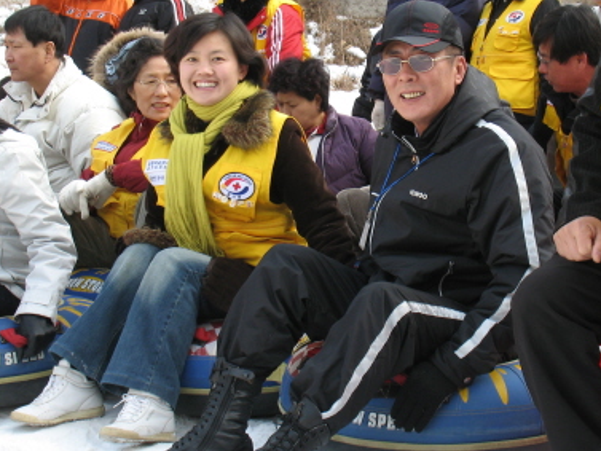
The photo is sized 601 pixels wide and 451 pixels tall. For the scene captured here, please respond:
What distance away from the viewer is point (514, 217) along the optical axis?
106 inches

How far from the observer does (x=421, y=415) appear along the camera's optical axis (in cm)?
270

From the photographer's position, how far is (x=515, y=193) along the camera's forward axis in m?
2.69

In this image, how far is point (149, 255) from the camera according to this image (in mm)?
3448

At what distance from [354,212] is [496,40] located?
5.23 ft

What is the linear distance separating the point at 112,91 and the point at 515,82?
2009 millimetres

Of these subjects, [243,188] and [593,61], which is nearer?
[243,188]

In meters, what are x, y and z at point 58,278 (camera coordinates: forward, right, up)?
(3.59, -0.87, -0.19)

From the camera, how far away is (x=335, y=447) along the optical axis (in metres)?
2.88

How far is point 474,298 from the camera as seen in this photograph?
2.87 metres

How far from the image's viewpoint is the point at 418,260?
2896 mm

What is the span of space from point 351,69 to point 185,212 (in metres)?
7.06

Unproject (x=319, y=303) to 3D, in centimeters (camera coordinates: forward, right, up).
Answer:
(293, 6, -23)

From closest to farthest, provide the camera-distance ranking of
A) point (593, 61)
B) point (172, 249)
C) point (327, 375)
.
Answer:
point (327, 375)
point (172, 249)
point (593, 61)

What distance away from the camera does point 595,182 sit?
244 cm

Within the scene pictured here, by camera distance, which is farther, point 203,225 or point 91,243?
point 91,243

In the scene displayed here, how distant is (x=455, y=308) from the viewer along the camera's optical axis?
9.08ft

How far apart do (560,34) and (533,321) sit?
2.10 m

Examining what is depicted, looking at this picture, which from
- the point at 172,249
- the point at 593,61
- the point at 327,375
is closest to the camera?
the point at 327,375

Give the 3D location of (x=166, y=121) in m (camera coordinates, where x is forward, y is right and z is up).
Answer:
(3.68, -0.50, 0.39)

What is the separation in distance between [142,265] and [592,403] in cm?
169

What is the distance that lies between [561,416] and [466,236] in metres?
0.69

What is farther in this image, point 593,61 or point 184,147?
point 593,61
